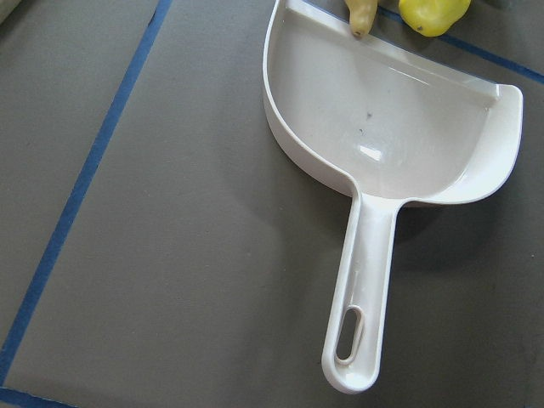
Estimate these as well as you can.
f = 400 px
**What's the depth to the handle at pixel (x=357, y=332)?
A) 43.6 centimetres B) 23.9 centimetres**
B)

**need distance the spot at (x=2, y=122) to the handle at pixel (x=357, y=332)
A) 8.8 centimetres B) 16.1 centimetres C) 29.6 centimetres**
C)

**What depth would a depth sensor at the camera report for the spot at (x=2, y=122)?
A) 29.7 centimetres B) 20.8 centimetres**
A)

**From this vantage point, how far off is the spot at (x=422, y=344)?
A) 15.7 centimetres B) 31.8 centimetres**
B)

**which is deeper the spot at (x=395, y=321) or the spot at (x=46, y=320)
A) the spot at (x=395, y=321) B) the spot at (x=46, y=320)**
A)

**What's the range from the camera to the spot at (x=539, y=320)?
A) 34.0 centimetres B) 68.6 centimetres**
A)

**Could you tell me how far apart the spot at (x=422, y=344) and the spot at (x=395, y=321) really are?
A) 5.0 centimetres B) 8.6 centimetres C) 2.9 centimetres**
C)

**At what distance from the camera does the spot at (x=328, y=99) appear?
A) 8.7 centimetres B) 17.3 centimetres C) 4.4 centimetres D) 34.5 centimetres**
D)

